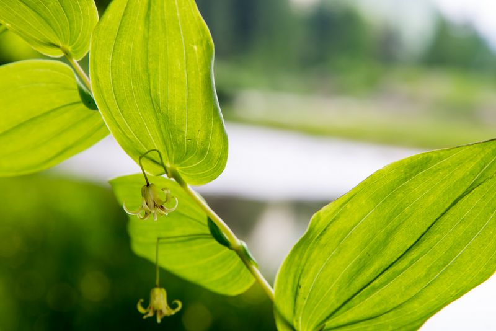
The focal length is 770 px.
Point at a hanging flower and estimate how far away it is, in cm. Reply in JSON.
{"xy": [153, 203], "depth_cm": 18.2}
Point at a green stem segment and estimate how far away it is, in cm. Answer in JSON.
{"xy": [229, 236], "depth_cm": 18.7}
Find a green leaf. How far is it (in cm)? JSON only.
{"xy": [182, 240], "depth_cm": 21.9}
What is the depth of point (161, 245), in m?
0.23
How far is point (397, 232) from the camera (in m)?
0.17
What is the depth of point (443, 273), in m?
0.18
